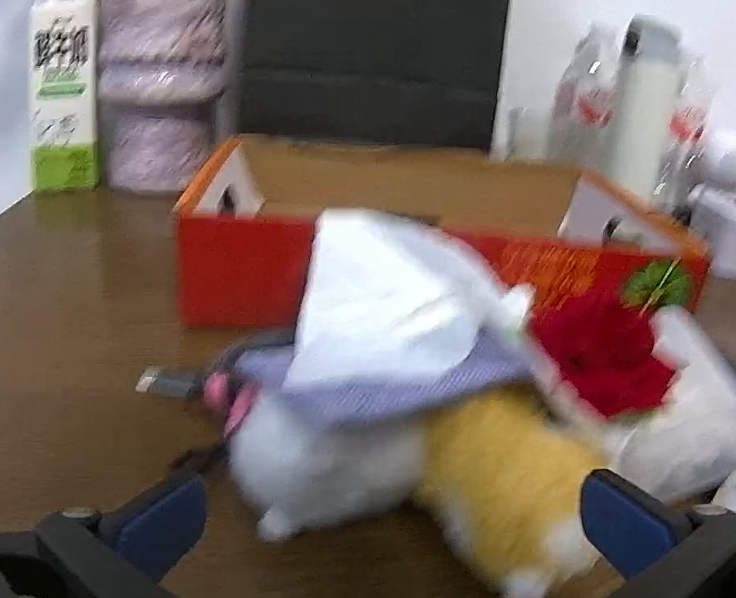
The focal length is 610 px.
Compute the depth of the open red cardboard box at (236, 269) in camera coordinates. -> Approximately 0.313 m.
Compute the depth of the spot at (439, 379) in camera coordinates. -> Approximately 0.184 m.
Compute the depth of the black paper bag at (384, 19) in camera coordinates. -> Approximately 0.528 m.
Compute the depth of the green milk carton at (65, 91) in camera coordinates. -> Approximately 0.538 m.
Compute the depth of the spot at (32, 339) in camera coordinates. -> Approximately 0.310 m.
